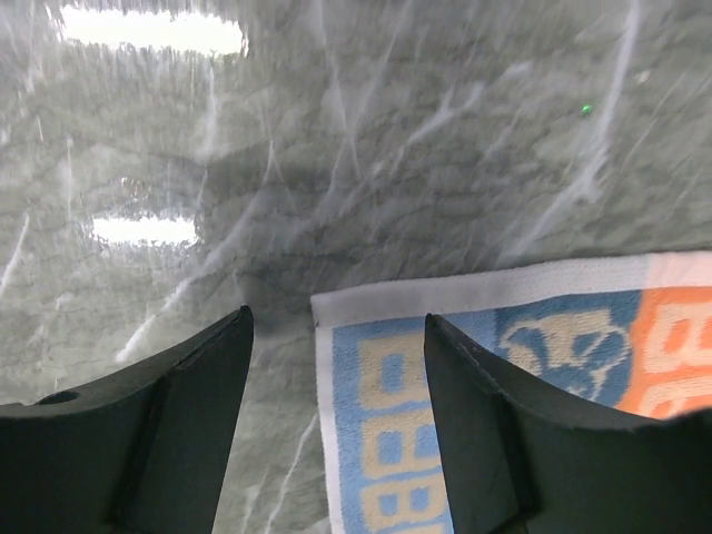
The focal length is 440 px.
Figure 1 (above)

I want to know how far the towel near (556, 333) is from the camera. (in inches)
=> Roughly 6.9 inches
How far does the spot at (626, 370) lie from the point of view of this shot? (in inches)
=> Roughly 7.4 inches
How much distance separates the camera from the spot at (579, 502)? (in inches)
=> Roughly 2.1 inches
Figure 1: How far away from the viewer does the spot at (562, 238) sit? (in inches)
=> Roughly 6.1 inches
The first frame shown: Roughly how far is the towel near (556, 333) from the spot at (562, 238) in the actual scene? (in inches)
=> Roughly 1.7 inches
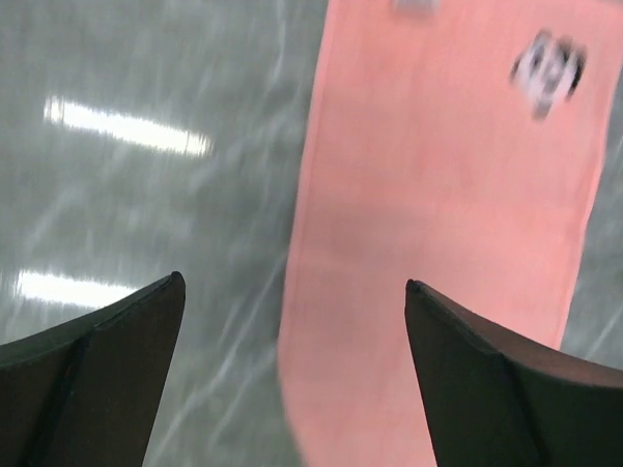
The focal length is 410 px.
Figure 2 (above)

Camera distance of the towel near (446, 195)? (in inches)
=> Roughly 12.1 inches
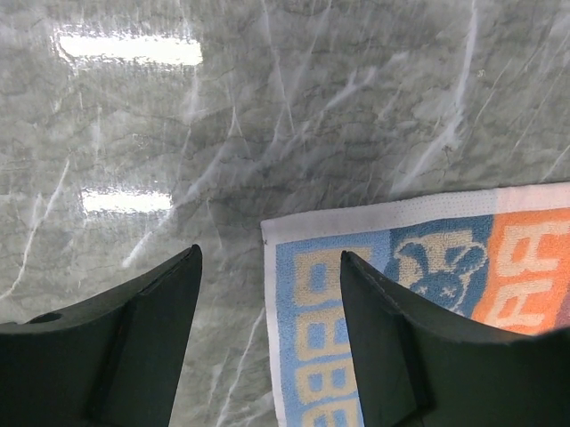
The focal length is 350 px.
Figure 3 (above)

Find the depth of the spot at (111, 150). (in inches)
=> Roughly 6.1 inches
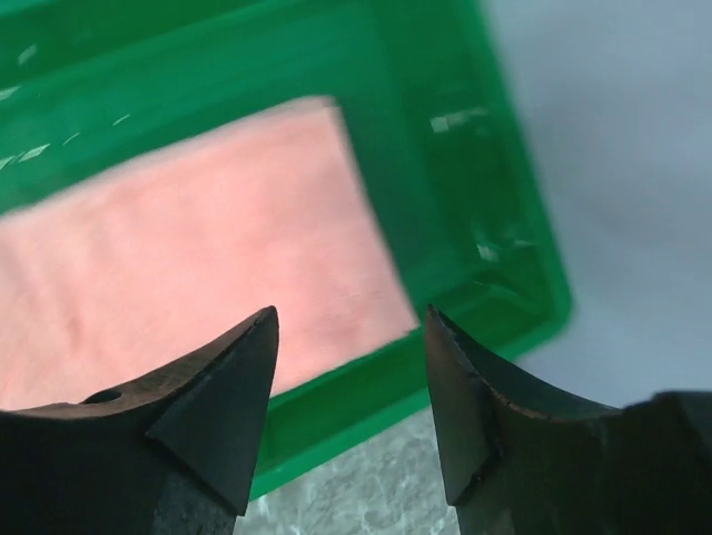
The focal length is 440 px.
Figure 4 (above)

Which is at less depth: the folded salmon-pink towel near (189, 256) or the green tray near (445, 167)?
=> The folded salmon-pink towel
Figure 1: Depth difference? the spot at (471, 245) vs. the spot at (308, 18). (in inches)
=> Roughly 1.4 inches
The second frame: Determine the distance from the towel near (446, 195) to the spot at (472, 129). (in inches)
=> Roughly 2.1 inches
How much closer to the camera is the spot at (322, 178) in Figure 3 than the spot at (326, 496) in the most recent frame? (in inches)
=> 4.8 inches
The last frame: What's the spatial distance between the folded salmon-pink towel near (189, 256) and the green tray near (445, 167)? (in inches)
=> Roughly 6.3 inches
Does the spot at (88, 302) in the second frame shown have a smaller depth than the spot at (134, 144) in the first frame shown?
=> No
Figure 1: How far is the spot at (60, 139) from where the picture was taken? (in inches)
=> Roughly 4.8 inches
